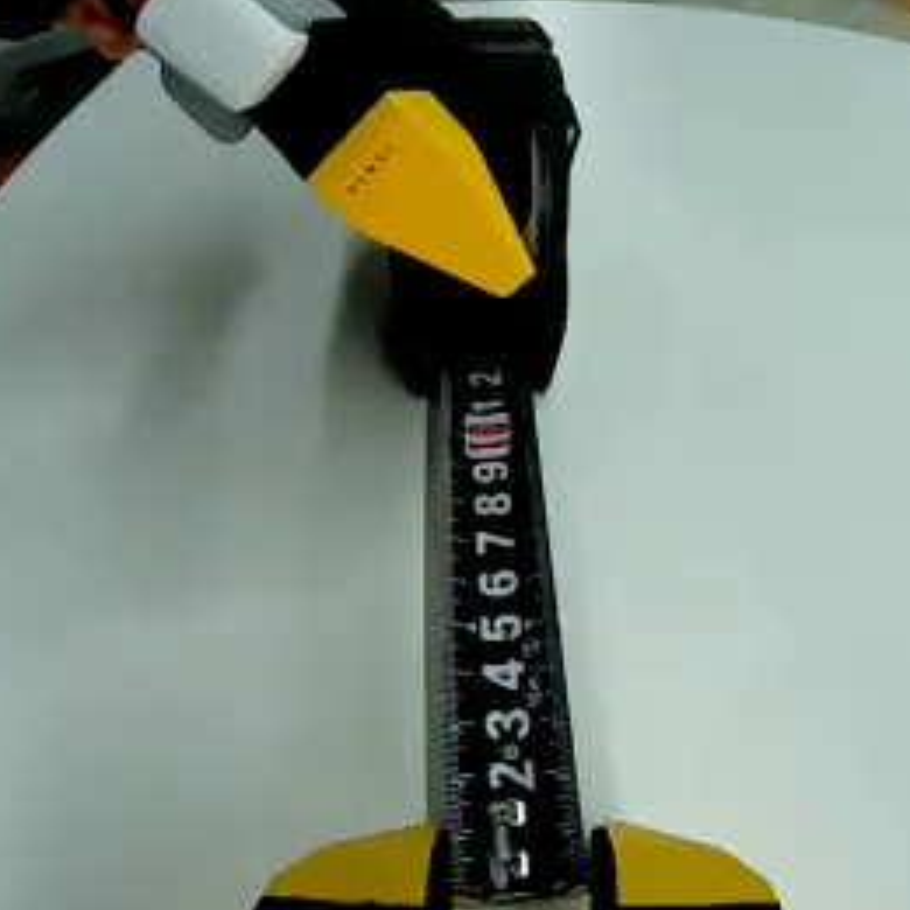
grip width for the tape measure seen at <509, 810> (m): 0.022
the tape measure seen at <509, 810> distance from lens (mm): 113
